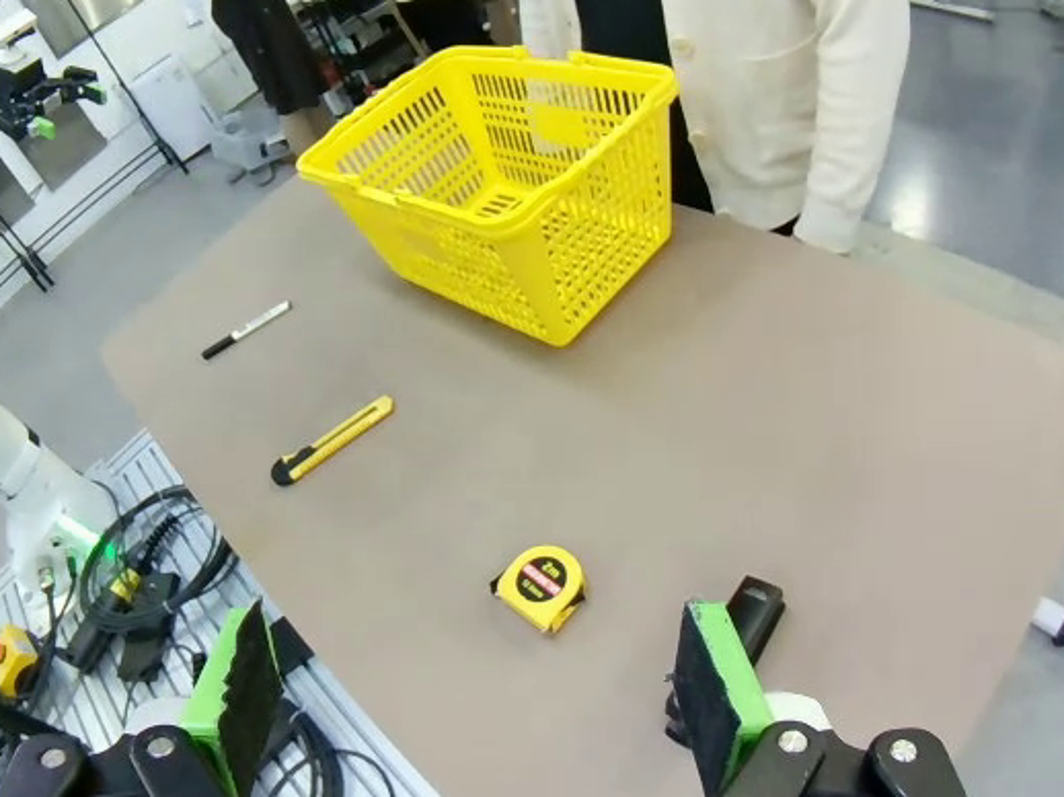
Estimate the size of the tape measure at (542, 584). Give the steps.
Physical size ≈ 5.7 cm
Opposite edges: (520, 612), (568, 553)
Size in pixels = sqrt((568 - 520)^2 + (612 - 553)^2) = 76 px
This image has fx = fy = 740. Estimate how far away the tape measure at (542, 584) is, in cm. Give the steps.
Distance = focal length * physical size / size in pixels = 740 * 5.7 / 76 = 55.5 cm
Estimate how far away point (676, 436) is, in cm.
60.2
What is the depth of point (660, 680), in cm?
47.4
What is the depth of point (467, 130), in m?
0.879
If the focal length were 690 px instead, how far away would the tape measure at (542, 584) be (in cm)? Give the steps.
Distance = focal length * physical size / size in pixels = 690 * 5.7 / 76 = 51.8 cm
